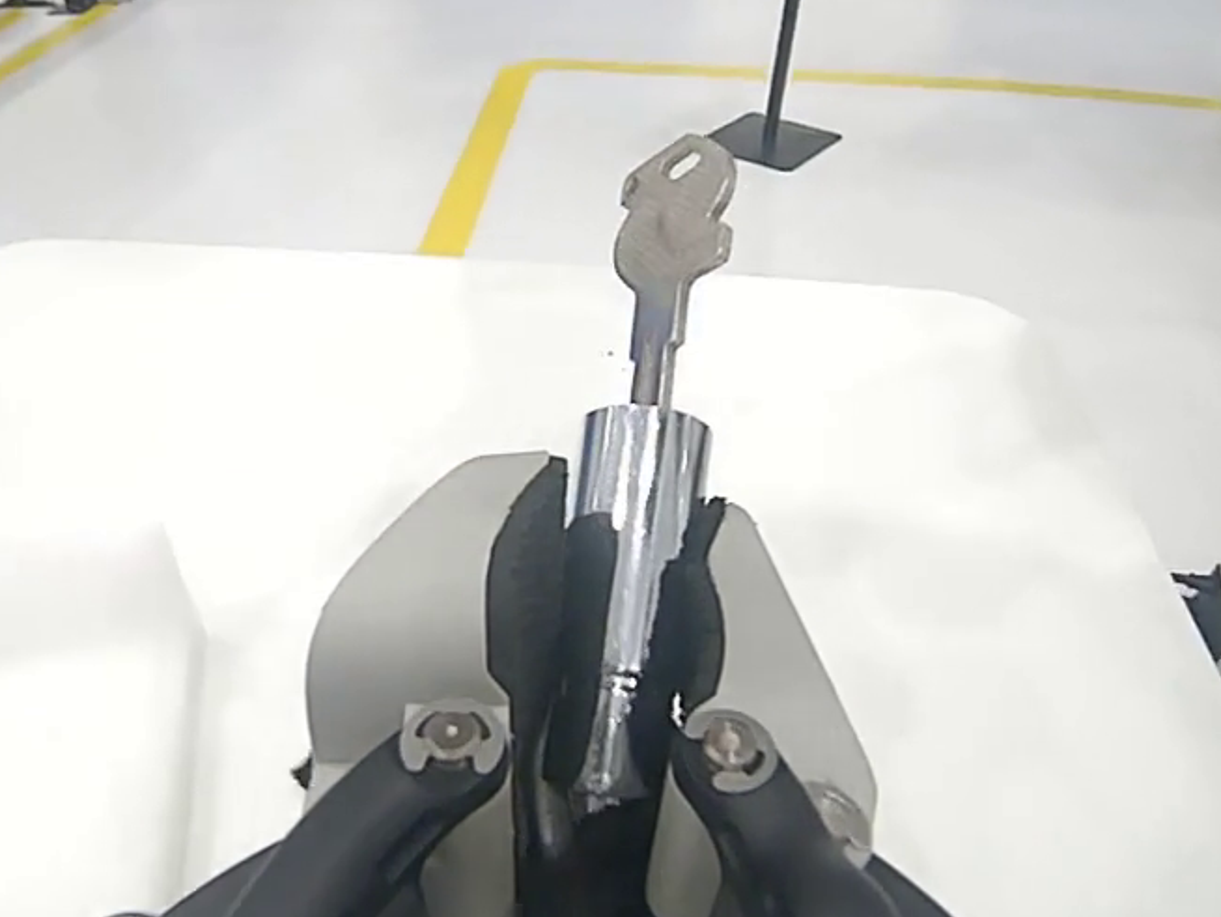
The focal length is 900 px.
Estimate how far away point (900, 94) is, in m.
2.570
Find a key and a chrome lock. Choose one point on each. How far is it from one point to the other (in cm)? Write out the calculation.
Key: pixel (673, 228), depth ≈ 12.7 cm
Chrome lock: pixel (635, 486), depth ≈ 11.7 cm
Difference in the image plane ≈ 3.8 cm
Depth difference = 12.7 - 11.7 = 1.0 cm
Total distance = sqrt(difference in the image plane^2 + depth difference^2) = sqrt(3.8^2 + 1.0^2) = 3.9 cm
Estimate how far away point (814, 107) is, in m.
2.504
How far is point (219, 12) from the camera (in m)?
3.202
